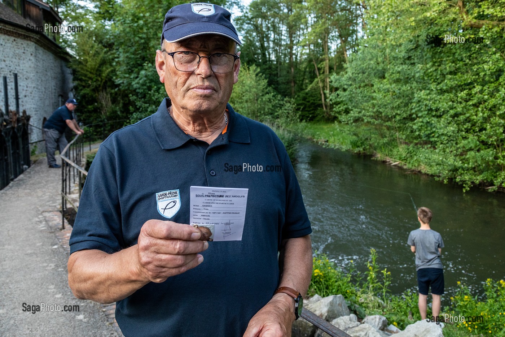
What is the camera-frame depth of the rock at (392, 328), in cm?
521.5
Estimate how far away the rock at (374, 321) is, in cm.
500.8
